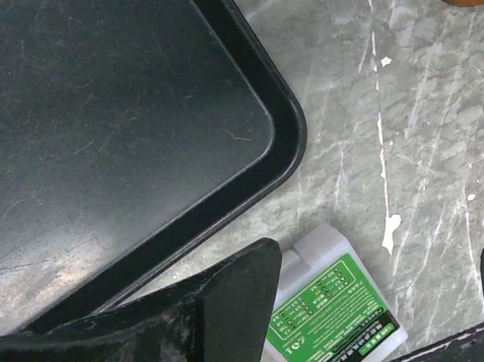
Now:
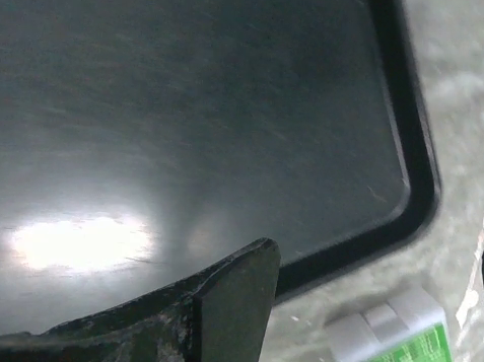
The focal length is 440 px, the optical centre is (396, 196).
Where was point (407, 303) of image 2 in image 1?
[311, 243]
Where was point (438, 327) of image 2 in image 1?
[345, 257]
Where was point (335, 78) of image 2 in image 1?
[132, 14]
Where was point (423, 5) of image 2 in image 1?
out of view
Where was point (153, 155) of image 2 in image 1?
out of view
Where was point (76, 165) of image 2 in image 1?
out of view
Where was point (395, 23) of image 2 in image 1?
out of view
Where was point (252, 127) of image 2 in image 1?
[50, 93]
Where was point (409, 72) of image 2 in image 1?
out of view
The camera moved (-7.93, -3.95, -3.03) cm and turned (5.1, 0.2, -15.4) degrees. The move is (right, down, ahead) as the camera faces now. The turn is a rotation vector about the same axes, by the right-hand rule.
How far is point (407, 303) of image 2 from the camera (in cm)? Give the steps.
Same point in image 1: (311, 243)
Lens distortion: small
Without the rotation = (311, 243) rotated by (-5.1, -0.2, 15.4) degrees = (294, 258)
Parallax in x = 294 - 407 = -113 px
Pixels from centre = 294 - 396 = -102 px
Depth = (focal length × move right - pixels from centre × move ahead) / parallax = (440 × (-7.93) - (-102) × (-3.03)) / (-113) = (-3489.2 - 309.06) / (-113) = -3798.26 / (-113) = 33.6 cm
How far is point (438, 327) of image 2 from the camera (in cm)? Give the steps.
Same point in image 1: (345, 257)
Lens distortion: small
Without the rotation = (345, 257) rotated by (-5.1, -0.2, 15.4) degrees = (323, 281)
Parallax in x = 323 - 438 = -115 px
Pixels from centre = 323 - 396 = -73 px
Depth = (focal length × move right - pixels from centre × move ahead) / parallax = (440 × (-7.93) - (-73) × (-3.03)) / (-115) = (-3489.2 - 221.19) / (-115) = -3710.39 / (-115) = 32.3 cm
